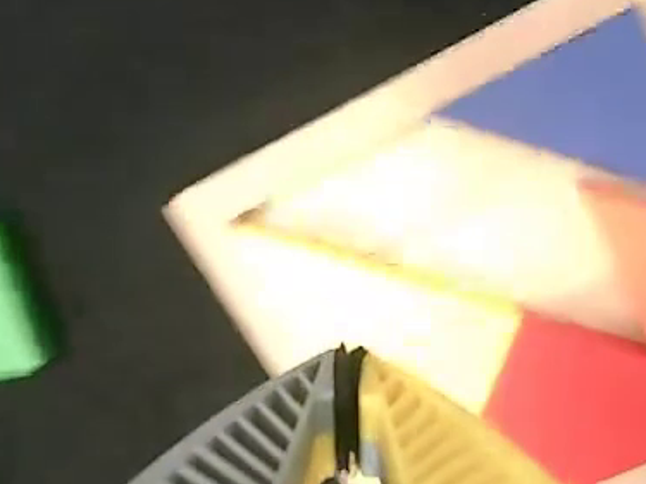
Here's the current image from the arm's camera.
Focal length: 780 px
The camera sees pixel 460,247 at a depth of 18 cm.
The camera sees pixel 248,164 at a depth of 17 cm.
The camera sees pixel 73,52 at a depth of 17 cm.
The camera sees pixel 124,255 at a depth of 19 cm.
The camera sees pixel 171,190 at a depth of 18 cm.
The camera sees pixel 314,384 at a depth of 12 cm.
